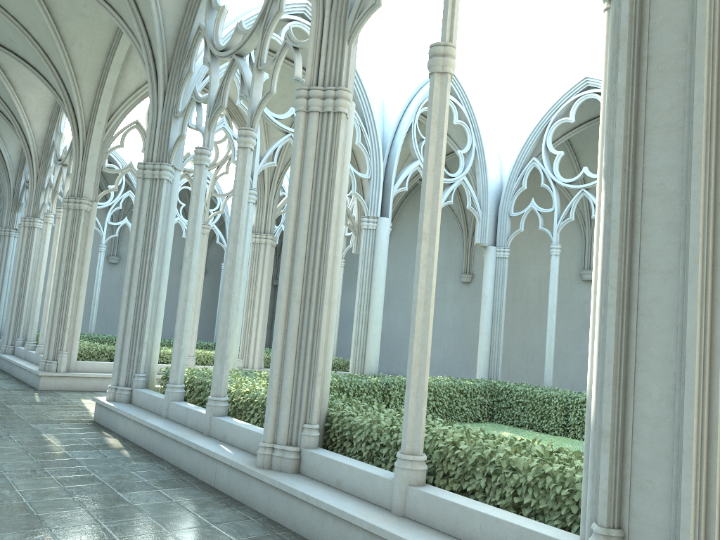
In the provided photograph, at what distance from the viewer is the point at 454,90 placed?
562 inches

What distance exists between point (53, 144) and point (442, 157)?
49.3 feet

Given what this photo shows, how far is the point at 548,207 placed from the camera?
756 inches

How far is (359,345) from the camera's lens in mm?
12378

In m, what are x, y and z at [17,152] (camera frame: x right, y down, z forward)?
(-10.76, -3.70, 19.57)

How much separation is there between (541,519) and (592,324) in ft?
4.91

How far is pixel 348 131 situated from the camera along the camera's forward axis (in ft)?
21.1

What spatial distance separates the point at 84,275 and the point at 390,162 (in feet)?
23.1

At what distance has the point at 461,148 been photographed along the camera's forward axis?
1526 centimetres

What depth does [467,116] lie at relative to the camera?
14.5 meters

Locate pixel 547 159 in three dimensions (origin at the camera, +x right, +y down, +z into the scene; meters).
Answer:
(4.34, -2.55, 14.44)

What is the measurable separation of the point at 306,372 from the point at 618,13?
3.89m

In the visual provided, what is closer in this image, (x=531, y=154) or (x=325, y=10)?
(x=325, y=10)

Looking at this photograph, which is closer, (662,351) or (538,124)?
(662,351)

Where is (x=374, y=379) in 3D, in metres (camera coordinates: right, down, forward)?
(0.26, 2.00, 11.40)

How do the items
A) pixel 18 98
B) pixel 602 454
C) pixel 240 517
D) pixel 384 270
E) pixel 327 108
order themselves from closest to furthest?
1. pixel 602 454
2. pixel 240 517
3. pixel 327 108
4. pixel 384 270
5. pixel 18 98

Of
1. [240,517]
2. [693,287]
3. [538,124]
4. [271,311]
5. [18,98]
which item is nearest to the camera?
[693,287]

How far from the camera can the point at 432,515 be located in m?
4.42

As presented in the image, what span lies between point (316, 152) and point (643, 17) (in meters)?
3.34

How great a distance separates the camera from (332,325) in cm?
624

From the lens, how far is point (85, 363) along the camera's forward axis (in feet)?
44.3

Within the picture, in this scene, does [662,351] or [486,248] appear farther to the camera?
[486,248]

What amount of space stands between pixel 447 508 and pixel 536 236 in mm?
16042
